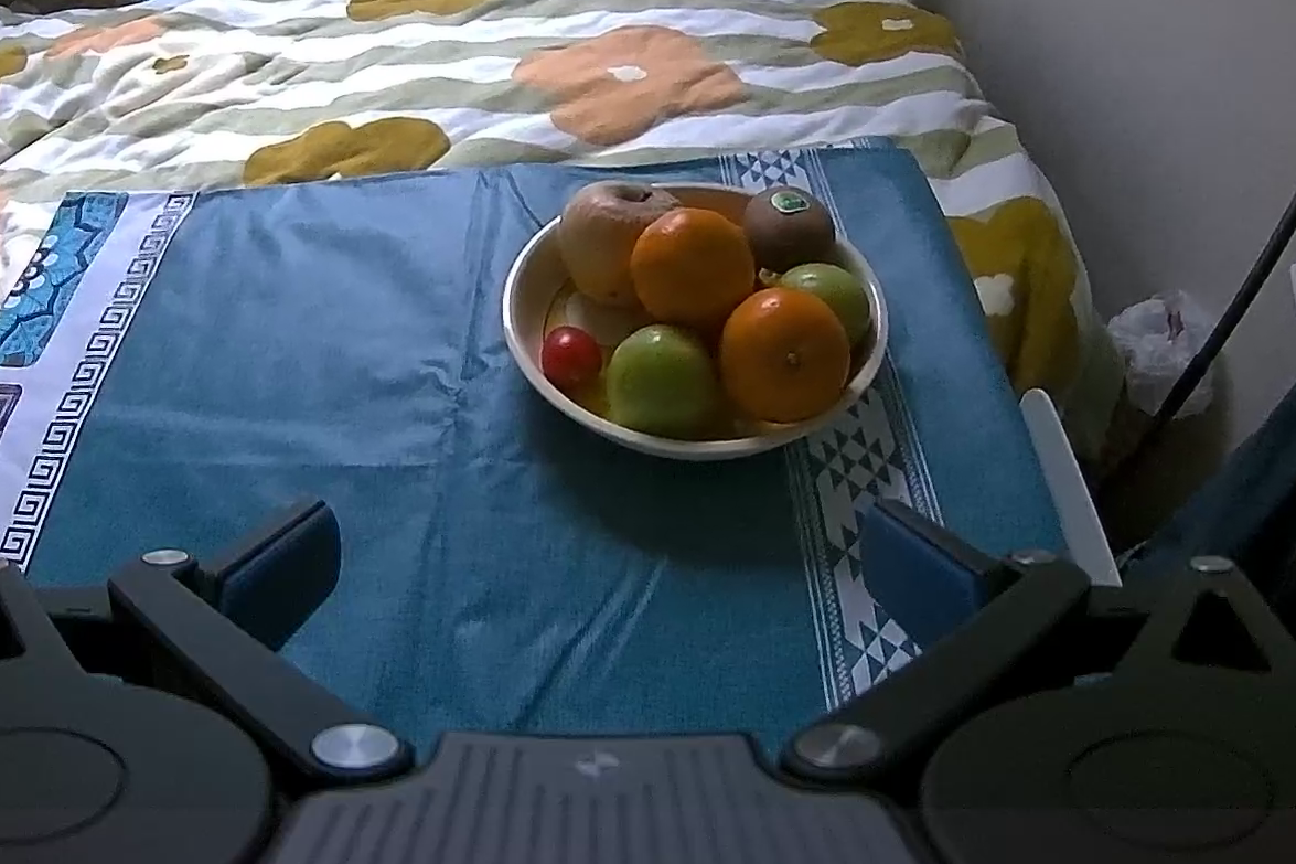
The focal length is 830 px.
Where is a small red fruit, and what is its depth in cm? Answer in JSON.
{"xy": [572, 353], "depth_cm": 42.2}
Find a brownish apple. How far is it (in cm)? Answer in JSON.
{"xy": [600, 232], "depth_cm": 43.5}
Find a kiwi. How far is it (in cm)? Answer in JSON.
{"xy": [790, 226], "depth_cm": 43.7}
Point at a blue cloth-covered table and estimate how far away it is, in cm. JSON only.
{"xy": [385, 408], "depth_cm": 43.3}
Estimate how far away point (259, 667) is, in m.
0.068
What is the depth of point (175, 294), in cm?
50.8
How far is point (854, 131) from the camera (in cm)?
95.1
